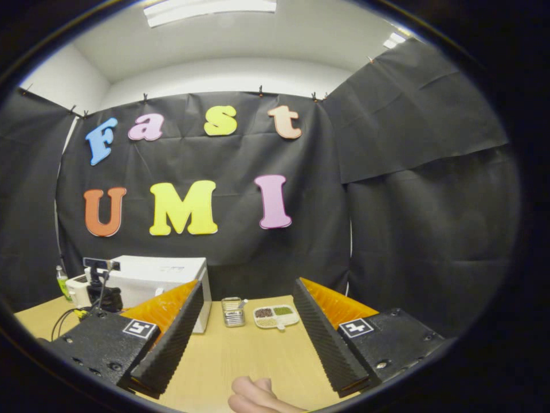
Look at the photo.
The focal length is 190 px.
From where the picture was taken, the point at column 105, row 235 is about 67.1 cm away.
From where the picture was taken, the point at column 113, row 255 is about 67.0 cm away.
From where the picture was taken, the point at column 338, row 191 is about 110.0 cm away.
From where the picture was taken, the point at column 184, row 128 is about 90.6 cm away.
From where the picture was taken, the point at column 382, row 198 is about 83.9 cm away.
